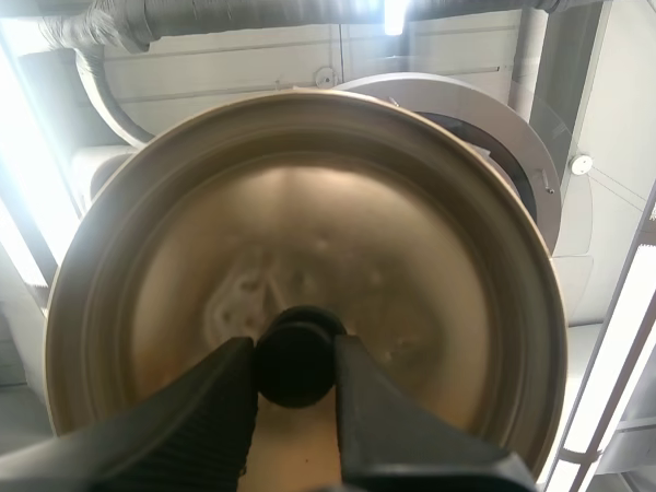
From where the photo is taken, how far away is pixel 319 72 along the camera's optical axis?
6.268 feet

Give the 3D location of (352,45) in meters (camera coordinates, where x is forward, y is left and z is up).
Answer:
(1.840, -0.107, 0.874)

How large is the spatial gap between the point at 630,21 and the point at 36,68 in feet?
6.662

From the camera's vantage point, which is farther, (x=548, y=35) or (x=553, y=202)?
(x=548, y=35)

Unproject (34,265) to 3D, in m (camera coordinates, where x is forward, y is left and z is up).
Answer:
(1.265, 0.864, -0.057)

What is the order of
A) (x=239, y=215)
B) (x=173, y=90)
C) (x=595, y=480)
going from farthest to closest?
(x=595, y=480)
(x=173, y=90)
(x=239, y=215)

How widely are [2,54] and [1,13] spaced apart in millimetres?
301

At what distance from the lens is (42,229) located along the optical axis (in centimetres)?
122.6

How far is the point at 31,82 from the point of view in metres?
1.132

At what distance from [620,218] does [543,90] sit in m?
0.746

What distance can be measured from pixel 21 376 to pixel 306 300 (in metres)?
2.731

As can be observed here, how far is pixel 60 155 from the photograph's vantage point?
47.28 inches

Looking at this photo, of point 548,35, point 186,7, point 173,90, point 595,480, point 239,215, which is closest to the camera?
point 239,215

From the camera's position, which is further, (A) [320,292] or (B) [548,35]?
(B) [548,35]

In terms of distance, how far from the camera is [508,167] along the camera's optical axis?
112.7cm

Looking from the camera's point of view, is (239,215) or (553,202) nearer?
(239,215)

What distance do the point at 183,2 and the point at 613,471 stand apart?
2.902m

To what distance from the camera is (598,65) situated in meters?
1.597

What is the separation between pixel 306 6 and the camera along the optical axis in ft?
3.390

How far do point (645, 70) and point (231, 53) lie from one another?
170.1 cm

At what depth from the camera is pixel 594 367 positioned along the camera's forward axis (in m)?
1.600

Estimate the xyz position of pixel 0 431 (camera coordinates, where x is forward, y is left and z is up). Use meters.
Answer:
(2.127, 1.613, -0.915)

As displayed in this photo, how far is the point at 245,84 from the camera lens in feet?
6.410
